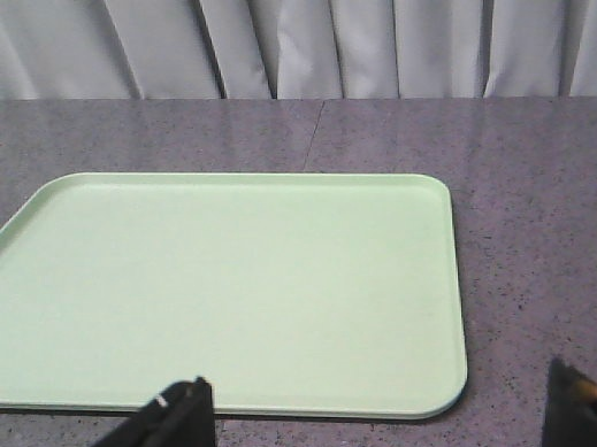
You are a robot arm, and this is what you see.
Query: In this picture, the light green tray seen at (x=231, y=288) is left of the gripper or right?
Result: left
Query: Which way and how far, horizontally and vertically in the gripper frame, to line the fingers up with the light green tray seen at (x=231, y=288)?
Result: left: 103 mm / down: 94 mm
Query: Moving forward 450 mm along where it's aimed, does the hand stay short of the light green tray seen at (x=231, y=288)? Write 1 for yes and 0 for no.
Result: 0
